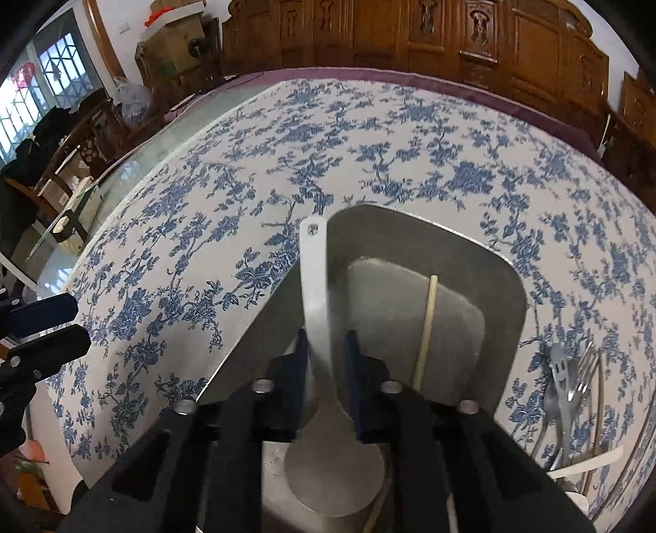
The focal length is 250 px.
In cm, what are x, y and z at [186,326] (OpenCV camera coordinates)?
(-11.6, 4.2, 18.4)

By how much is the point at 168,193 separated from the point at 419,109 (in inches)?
15.84

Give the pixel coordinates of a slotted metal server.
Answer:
[560, 369]

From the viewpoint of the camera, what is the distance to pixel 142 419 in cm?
14.5

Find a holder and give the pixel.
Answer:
(579, 501)

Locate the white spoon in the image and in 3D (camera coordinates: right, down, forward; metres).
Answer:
[314, 287], at (-0.006, 0.005, 0.122)

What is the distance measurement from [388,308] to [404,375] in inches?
1.82

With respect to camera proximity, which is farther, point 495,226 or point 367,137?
point 367,137

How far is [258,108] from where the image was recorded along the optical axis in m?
0.40

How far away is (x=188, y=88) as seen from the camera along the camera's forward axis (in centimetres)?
105.5

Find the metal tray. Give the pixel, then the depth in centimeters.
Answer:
(492, 263), 12.2 centimeters

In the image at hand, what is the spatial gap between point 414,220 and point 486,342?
0.09 m

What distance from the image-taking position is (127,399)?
0.15m

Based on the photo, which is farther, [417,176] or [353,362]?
[417,176]

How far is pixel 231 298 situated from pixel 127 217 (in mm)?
281

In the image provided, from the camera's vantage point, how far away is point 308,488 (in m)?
0.11

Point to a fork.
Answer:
(582, 373)

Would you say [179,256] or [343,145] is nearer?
[179,256]

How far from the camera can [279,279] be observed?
7.69 inches

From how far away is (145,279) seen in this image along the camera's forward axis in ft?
0.72

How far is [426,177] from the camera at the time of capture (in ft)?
0.76

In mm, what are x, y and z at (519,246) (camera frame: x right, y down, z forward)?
(172, -27, 175)
